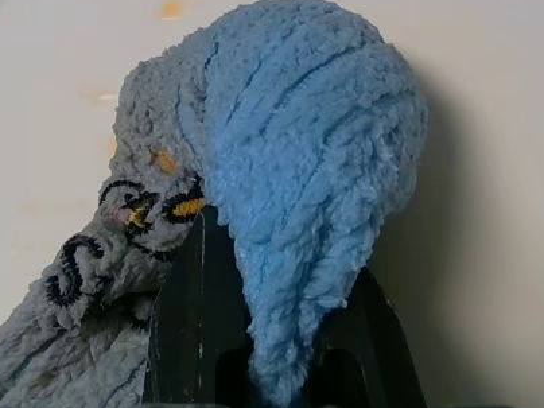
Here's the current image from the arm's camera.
cloth position in the image: (294, 124)
